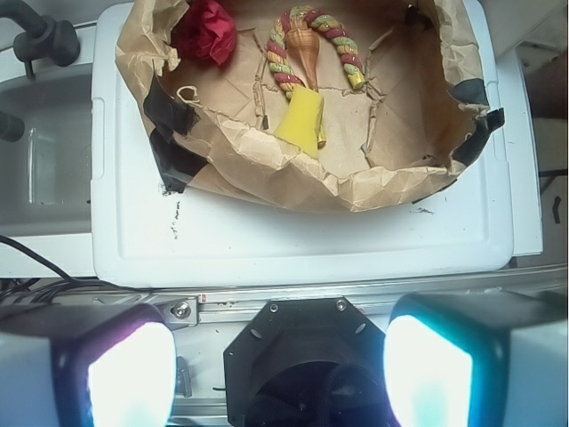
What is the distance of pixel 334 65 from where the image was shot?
0.280 metres

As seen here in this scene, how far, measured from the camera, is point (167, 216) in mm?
275

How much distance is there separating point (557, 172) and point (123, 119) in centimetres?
45.0

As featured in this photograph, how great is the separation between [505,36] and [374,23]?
5.00 inches

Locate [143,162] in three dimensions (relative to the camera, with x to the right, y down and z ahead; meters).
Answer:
(-0.121, -0.053, 0.277)

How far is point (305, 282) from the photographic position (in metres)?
0.272

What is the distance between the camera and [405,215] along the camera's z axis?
0.276 metres

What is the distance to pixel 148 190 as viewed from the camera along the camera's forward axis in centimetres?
27.6

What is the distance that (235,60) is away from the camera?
279 mm

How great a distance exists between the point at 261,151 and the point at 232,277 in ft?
0.445

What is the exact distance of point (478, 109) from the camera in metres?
0.181

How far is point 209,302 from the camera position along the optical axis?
0.272m

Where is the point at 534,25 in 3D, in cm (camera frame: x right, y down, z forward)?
(22.6, -16.4, 21.3)

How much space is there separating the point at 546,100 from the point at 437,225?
0.192 metres

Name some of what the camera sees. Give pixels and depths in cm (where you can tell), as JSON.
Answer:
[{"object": "white lid", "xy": [302, 241], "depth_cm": 27.4}, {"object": "metal rail", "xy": [240, 304], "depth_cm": 27.2}, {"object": "paper bowl", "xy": [293, 181]}, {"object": "red wad", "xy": [209, 31], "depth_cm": 23.7}, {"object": "shell", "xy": [306, 54], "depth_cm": 26.2}, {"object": "sponge", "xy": [300, 121], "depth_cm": 24.7}]

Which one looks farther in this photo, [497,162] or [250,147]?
[497,162]

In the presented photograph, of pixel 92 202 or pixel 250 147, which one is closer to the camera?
pixel 250 147
